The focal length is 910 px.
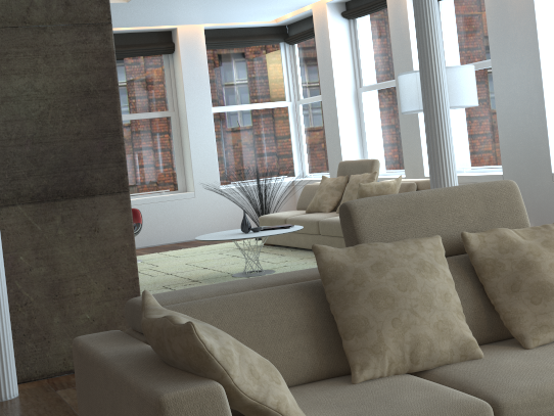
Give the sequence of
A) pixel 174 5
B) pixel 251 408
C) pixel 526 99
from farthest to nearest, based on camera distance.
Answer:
pixel 174 5, pixel 526 99, pixel 251 408

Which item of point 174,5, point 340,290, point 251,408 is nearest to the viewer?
point 251,408

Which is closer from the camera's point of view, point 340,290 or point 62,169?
point 340,290

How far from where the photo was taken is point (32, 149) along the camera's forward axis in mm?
5104

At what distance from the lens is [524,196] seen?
882 cm

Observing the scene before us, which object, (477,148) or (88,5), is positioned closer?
(88,5)

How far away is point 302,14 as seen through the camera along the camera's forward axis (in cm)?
1261

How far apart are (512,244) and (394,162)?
8.11 meters

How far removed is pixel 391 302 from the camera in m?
3.03

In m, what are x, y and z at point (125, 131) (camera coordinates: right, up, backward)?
(-2.13, 1.07, -12.60)

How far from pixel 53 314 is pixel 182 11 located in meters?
6.77

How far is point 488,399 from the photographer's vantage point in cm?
273

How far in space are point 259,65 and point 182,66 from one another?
140cm

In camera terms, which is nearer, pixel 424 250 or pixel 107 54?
pixel 424 250

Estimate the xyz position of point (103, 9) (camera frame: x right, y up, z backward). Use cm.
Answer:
(-102, 117, -526)

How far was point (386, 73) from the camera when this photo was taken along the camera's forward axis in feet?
37.4

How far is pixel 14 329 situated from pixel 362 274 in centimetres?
271

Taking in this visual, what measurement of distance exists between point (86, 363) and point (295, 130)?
35.9 feet

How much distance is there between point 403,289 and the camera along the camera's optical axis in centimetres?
306

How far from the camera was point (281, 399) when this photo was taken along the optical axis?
247 centimetres

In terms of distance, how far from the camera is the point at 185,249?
1139 cm

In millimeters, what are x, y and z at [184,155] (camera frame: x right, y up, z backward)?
(-1324, 746, -12903)

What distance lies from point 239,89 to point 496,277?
10.3 meters
